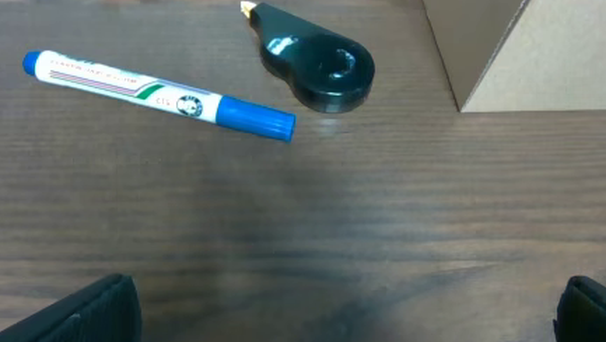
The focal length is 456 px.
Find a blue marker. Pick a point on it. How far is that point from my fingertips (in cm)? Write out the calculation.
Where the fingertips would meet: pixel (339, 301), depth ≈ 9.5 cm
Blue marker: pixel (161, 95), depth ≈ 22.6 cm
Ahead = object depth − fingertip depth = 22.6 − 9.5 = 13.1 cm
Right of the fingertips ≈ -9.0 cm
Down from the fingertips ≈ -5.6 cm
Distance = √(ahead² + right² + down²) = √(13.1² + (-9.0)² + (-5.6)²) = 16.9 cm
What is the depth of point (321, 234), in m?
0.213
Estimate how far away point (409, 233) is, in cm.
22.0
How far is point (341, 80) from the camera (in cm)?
24.4
